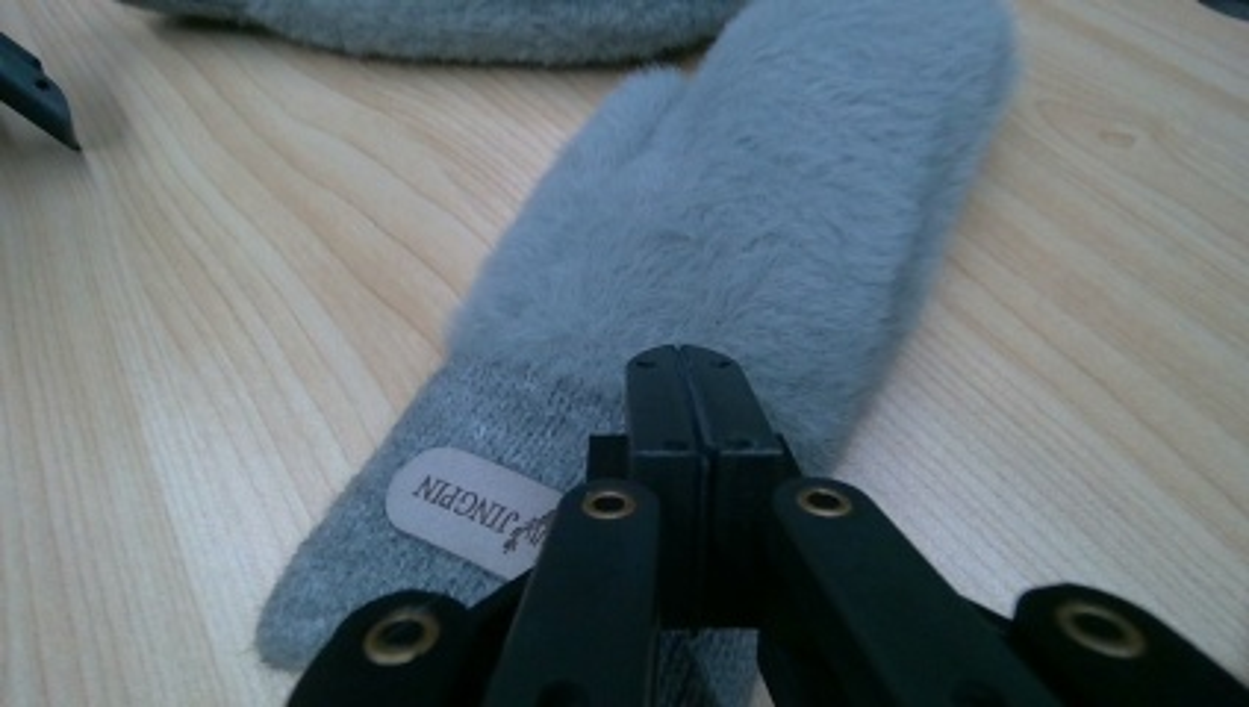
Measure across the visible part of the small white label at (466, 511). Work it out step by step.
Actual size ≈ 1.7 cm
Opposite edges: (448, 553), (489, 462)
Size in pixels = √((489 - 448)² + (553 - 462)²) = 100 px
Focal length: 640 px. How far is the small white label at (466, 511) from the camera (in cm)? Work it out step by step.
Depth = focal length × actual size / size in pixels = 640 × 1.7 / 100 = 10.9 cm
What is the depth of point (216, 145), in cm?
20.2
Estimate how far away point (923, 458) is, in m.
0.142
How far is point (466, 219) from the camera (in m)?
0.181
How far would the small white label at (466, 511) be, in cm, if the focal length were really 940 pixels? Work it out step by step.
Depth = focal length × actual size / size in pixels = 940 × 1.7 / 100 = 16.0 cm
